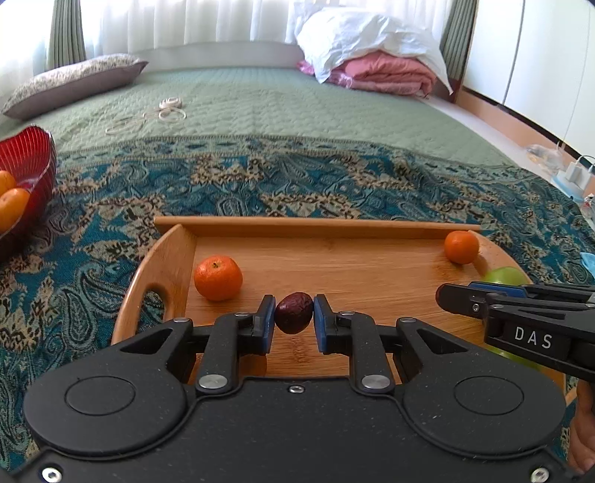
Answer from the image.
1. quick q: pixel <414, 313> farther from cam than pixel <279, 245>? Return a boolean.
false
2. Pixel <110, 273> further away than pixel <317, 165>? Return a boolean.
false
3. farther from camera: pixel <181, 195> or pixel <514, 326>?
pixel <181, 195>
